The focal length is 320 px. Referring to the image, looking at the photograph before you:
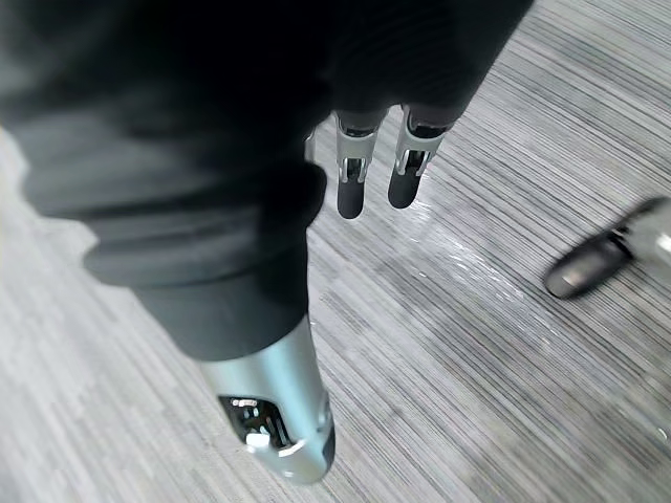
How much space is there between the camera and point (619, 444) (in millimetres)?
460

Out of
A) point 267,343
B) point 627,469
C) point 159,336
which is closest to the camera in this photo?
point 267,343

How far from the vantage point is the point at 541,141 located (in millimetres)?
523

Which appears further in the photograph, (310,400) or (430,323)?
(430,323)

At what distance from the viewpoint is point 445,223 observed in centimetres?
56.5

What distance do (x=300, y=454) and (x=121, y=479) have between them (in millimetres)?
1203

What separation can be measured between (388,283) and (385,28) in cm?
55.9

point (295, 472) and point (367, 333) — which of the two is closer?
point (295, 472)

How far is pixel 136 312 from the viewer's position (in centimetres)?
82.8

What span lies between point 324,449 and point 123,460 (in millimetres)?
1152

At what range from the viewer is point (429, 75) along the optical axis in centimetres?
6.3

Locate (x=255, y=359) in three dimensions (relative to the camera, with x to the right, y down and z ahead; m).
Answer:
(-0.015, 0.019, 0.063)

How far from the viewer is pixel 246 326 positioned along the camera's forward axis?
0.198ft

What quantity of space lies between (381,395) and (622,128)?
0.596 meters

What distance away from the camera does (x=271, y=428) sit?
0.069m

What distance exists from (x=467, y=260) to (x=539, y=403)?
9.94 inches

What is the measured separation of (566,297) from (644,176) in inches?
8.70

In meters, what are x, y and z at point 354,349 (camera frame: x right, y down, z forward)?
(0.050, 0.166, 0.608)

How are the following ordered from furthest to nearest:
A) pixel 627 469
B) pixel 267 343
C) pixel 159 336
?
pixel 159 336
pixel 627 469
pixel 267 343

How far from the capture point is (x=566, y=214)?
0.509 m

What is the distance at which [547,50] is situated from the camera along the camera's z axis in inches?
20.75

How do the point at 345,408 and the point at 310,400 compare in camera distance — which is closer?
the point at 310,400

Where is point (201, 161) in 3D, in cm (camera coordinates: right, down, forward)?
(-1.9, -1.5, 4.7)
